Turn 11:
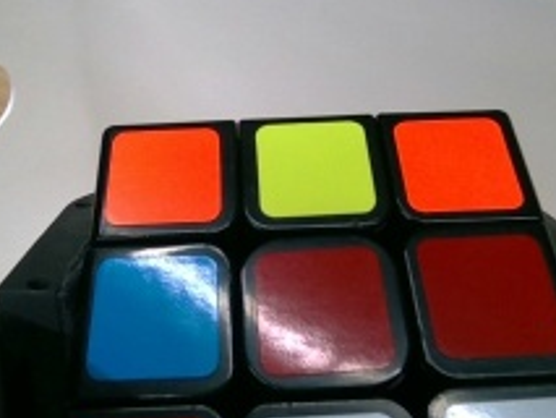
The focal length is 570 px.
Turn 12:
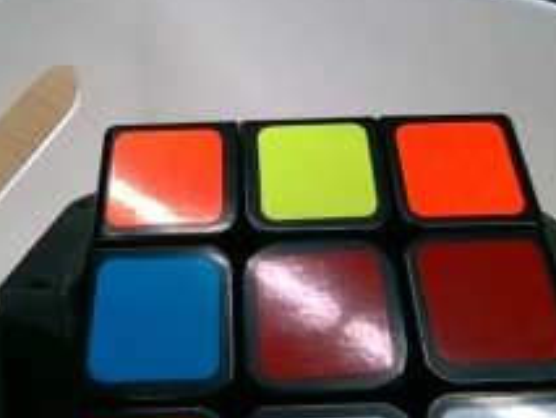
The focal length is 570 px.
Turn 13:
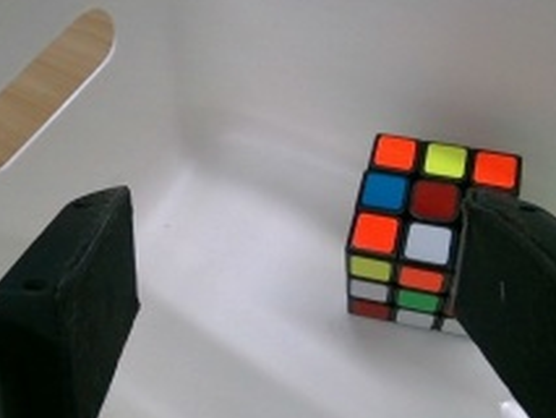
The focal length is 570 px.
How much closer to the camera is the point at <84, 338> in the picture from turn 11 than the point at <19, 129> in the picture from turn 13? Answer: 0.273 meters
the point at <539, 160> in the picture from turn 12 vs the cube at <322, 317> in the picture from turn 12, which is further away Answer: the point at <539, 160> in the picture from turn 12
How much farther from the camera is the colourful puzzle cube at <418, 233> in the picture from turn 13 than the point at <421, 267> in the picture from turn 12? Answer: 0.129 meters
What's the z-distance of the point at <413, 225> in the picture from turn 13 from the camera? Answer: 0.207 meters
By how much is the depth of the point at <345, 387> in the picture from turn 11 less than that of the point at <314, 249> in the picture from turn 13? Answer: 0.204 meters
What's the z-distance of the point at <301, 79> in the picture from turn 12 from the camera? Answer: 0.220 meters
